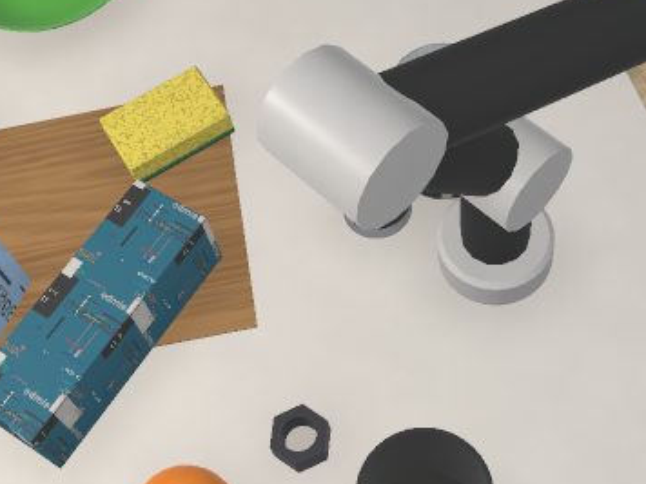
From where the picture was taken, the spot at (498, 64) is about 59 centimeters away.
From where the picture was taken, the nut @ (289, 425) is about 82 centimeters away.
From where the picture was taken, the spot at (489, 281) is about 82 centimeters away.
From where the picture was taken, the spot at (590, 446) is about 80 centimeters away.
From where the picture was taken, the spot at (594, 425) is about 80 centimeters away.
From where the picture was taken, the spot at (460, 249) is about 84 centimeters away.
The spot at (135, 258) is at a depth of 83 centimeters.
